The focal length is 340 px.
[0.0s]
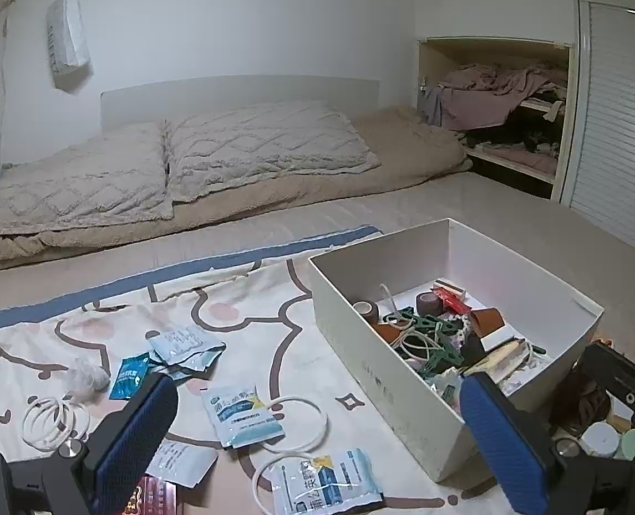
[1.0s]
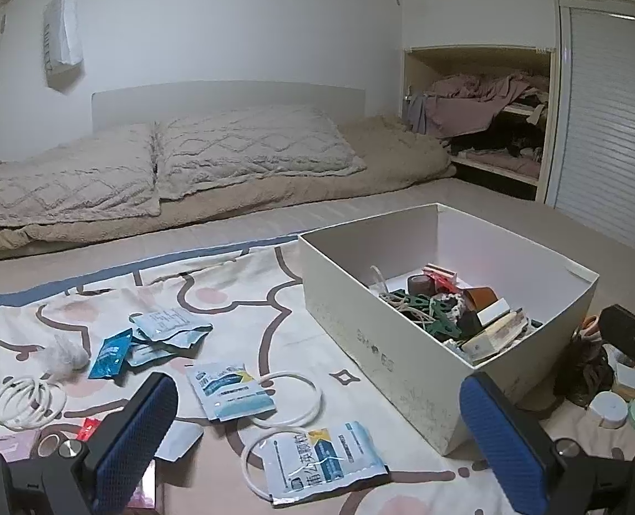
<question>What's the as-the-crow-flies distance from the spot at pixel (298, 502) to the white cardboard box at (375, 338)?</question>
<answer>about 0.170 m</answer>
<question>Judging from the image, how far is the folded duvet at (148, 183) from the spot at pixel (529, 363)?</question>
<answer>about 0.925 m</answer>
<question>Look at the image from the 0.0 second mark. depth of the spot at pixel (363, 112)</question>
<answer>about 1.424 m</answer>
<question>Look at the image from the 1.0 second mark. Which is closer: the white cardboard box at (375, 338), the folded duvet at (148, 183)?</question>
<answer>the white cardboard box</answer>
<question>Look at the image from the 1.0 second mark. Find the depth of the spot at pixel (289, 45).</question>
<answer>about 1.200 m</answer>
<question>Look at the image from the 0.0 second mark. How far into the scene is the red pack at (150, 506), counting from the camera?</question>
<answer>about 0.215 m</answer>
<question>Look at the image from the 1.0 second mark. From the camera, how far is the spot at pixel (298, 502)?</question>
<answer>about 0.215 m</answer>
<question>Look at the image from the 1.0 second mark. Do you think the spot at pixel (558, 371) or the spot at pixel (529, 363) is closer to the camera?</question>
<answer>the spot at pixel (529, 363)</answer>
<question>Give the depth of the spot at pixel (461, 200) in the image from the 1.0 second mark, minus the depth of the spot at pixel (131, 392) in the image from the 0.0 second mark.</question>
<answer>0.734 m</answer>
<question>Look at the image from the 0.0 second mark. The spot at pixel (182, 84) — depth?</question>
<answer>about 1.045 m</answer>
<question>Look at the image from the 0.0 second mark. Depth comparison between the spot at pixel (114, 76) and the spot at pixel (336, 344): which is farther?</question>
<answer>the spot at pixel (114, 76)</answer>
